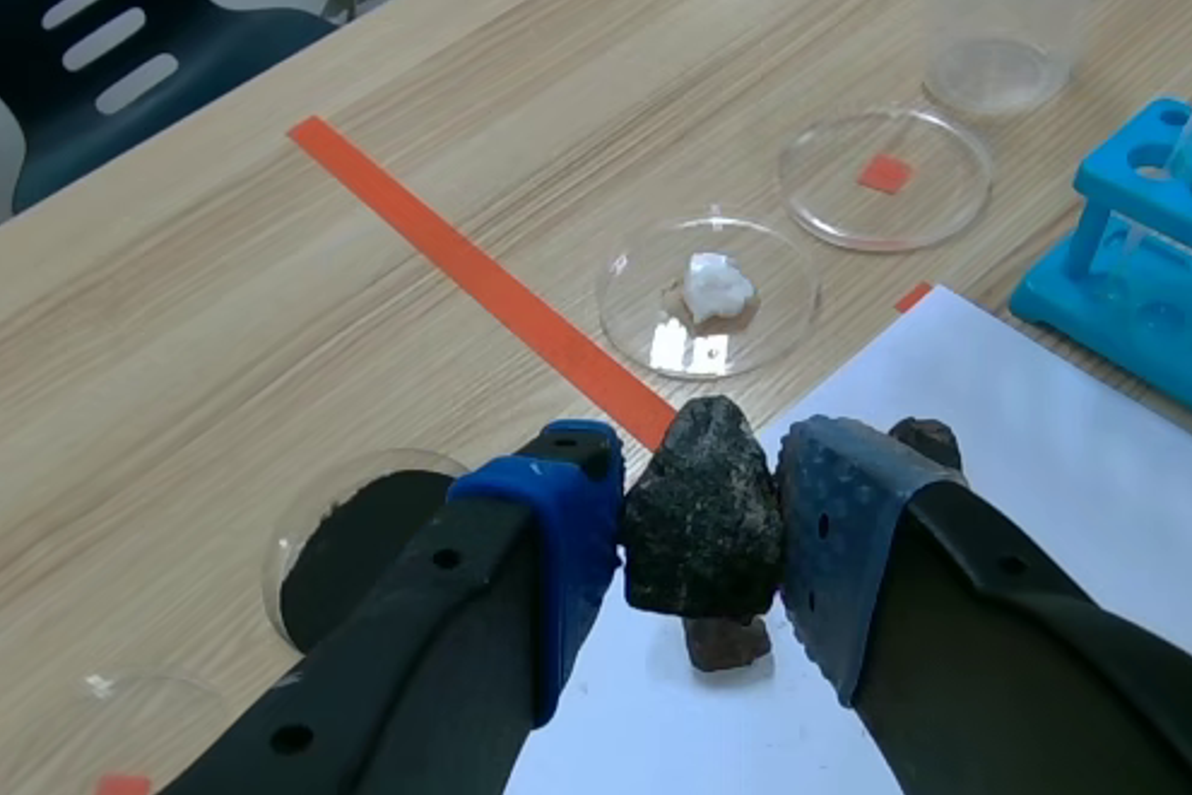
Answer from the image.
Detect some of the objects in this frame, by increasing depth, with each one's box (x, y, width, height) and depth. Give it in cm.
clear petri dish: [262, 448, 205, 205]; 37.0 cm
orange tape strip: [289, 118, 385, 332]; 37.9 cm
white cotton ball: [681, 253, 75, 72]; 38.6 cm
clear petri dish: [597, 210, 222, 171]; 40.0 cm
clear petri dish: [778, 106, 214, 147]; 42.6 cm

